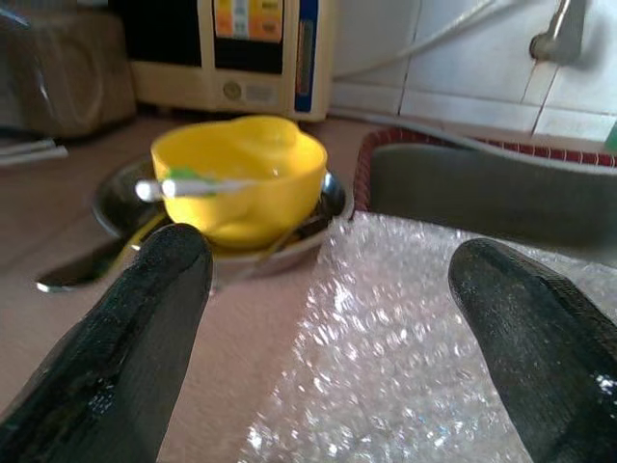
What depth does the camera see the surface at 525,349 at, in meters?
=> around 0.072 meters
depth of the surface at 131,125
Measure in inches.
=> around 16.7 inches
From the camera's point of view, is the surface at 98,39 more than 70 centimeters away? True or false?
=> false
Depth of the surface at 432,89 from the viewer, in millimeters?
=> around 548 millimeters
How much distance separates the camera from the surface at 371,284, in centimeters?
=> around 17.7 centimeters
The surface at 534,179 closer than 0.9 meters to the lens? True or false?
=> true
